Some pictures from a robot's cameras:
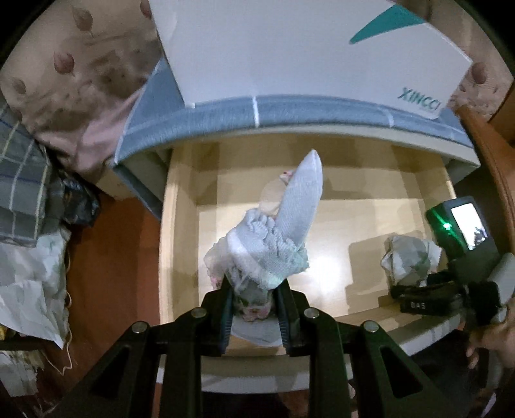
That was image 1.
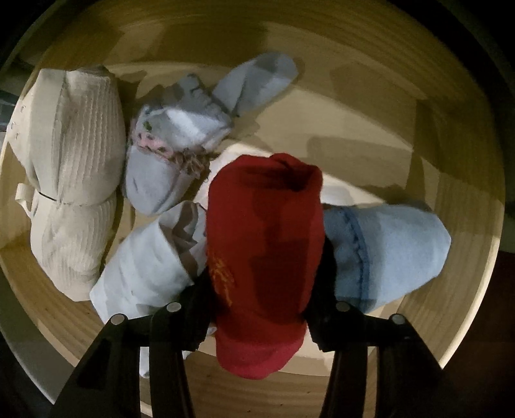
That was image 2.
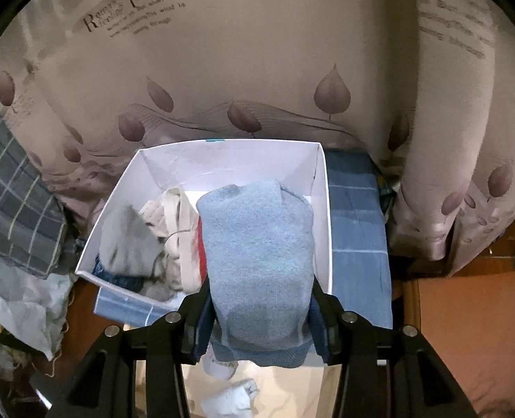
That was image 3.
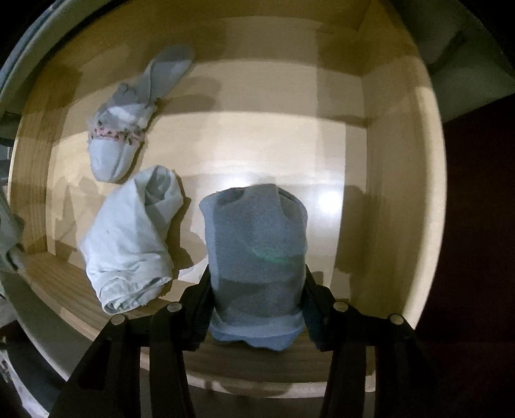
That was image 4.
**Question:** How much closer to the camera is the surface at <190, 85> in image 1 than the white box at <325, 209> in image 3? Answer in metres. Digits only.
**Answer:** 0.093

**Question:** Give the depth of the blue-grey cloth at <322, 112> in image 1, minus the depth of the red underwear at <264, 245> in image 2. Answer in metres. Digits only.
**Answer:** 0.064

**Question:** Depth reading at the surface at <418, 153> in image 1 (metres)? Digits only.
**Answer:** 0.256

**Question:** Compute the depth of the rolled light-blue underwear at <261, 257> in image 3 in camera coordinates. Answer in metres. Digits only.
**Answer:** 0.083

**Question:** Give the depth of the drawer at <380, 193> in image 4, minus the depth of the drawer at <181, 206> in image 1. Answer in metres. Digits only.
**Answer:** -0.094

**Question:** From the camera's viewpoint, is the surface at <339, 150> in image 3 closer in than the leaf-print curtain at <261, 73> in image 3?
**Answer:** no

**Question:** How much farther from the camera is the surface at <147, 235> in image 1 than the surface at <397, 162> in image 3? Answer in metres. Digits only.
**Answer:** 0.224

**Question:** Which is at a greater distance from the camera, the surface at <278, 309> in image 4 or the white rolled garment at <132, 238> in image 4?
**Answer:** white rolled garment at <132, 238> in image 4

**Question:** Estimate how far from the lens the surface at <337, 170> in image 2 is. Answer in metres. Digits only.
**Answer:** 0.119

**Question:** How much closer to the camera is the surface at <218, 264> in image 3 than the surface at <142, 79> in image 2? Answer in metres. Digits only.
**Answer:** 0.027

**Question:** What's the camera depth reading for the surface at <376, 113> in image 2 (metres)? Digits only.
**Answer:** 0.113

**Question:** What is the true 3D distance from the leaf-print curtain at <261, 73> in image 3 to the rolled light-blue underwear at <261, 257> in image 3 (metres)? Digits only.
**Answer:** 0.267

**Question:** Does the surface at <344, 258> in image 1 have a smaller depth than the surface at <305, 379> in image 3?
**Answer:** yes

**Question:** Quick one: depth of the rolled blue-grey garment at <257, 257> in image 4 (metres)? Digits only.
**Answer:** 0.083

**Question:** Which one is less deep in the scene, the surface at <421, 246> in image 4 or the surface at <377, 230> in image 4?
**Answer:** surface at <421, 246> in image 4

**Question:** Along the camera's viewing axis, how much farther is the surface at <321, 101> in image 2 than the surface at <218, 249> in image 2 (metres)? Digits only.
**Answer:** 0.035

